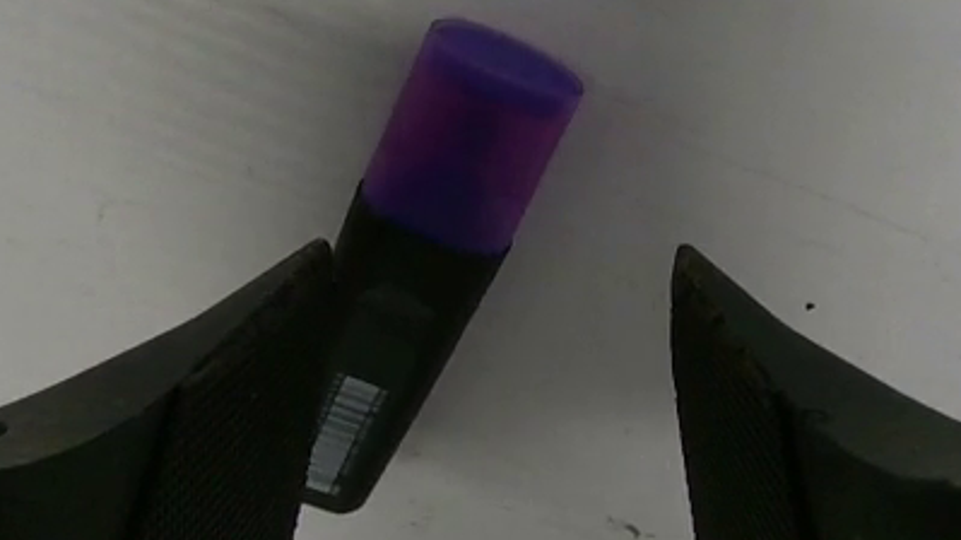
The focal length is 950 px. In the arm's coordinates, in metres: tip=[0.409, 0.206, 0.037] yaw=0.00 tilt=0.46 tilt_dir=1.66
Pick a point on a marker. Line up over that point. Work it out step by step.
Marker: pixel (449, 201)
Where the gripper would land: (504, 238)
Gap right in the image ≈ -0.008 m
Gap up in the image ≈ 0.008 m
Image right, in the arm's axes = (cos(yaw), sin(yaw)) = (cos(0.00), sin(0.00)) = (1.000, 0.000)
Image up, in the arm's axes = (-sin(yaw), cos(yaw)) = (0.000, 1.000)
Move = gap right * image right + gap up * image up = -0.008 * (1.000, 0.000) + 0.008 * (0.000, 1.000) = (-0.008, 0.008) m
New position = tip + move = (0.409, 0.206) + (-0.008, 0.008) = (0.401, 0.214) m
Distance to move = sqrt((-0.008)^2 + 0.008^2) = 0.011 m
Lined up before moving (within 0.02 m)? 0.011 < 0.02, so yes
